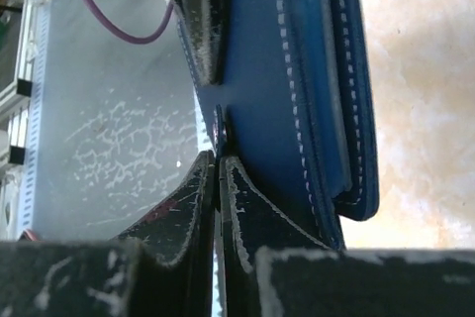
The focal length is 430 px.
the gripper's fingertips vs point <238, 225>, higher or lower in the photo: higher
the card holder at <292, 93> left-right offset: right 2 centimeters
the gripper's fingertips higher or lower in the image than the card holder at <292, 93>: lower
